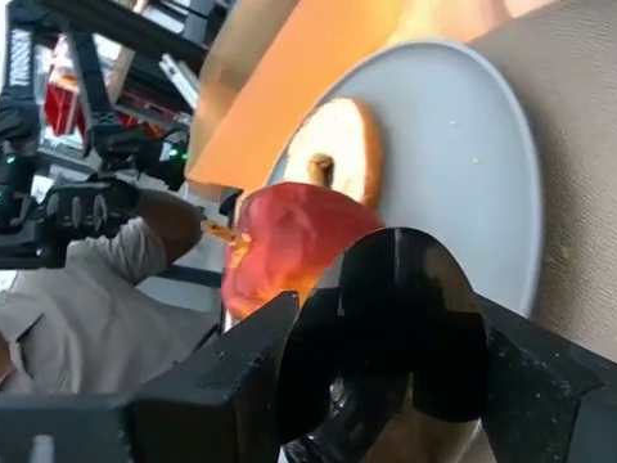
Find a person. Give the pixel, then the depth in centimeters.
(102, 296), 76.6 cm
